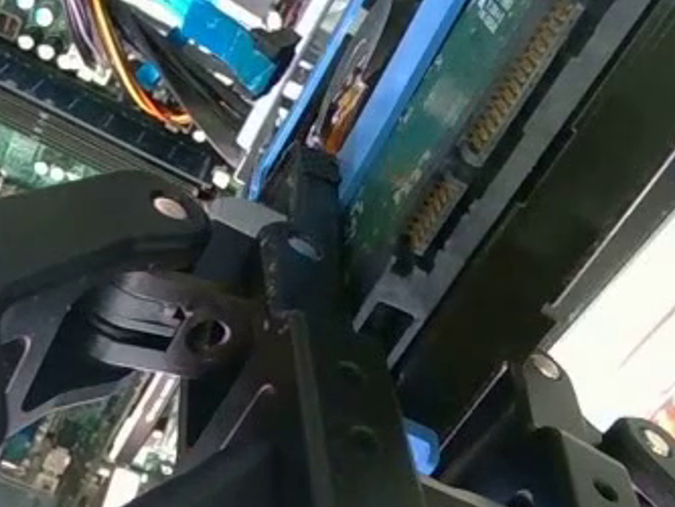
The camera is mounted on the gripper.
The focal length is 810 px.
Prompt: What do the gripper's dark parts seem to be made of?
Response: They seem to be made of black plastic.

Prompt: need distance the spot near x=489, y=78 to the spot at pixel x=187, y=477
[centimetres] No need to be exact.
Response: 6 cm or so.

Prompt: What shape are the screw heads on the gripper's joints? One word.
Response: Round

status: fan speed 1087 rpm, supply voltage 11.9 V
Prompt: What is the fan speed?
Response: The fan speed is 1087 rpm.

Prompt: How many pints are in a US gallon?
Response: Eight pints

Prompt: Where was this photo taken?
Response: Inside an open computer or similar electronics

